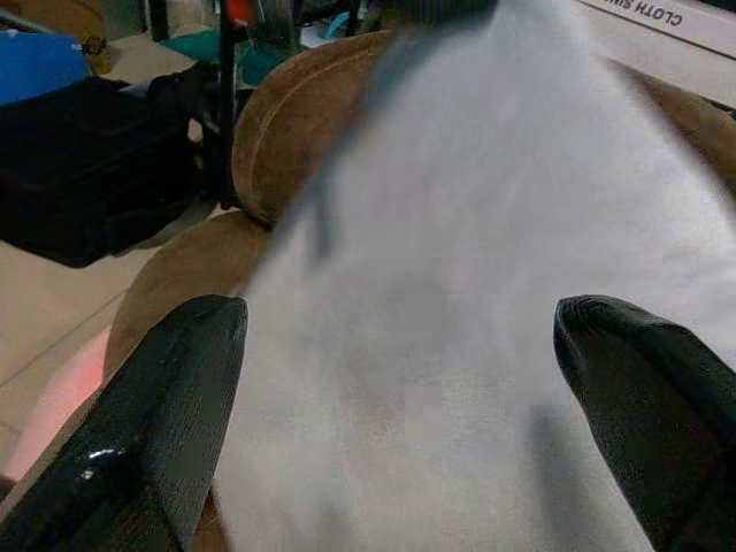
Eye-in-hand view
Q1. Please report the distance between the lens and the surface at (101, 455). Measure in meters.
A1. I'd estimate 0.058 meters.

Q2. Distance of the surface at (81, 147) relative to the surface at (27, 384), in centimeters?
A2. About 44.8 centimeters.

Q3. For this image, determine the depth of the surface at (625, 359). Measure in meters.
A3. Somewhere near 0.080 meters.

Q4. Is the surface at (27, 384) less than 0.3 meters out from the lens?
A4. no

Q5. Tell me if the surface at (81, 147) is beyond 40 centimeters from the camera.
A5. yes

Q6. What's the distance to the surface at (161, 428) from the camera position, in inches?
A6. Roughly 2.5 inches from the viewpoint.

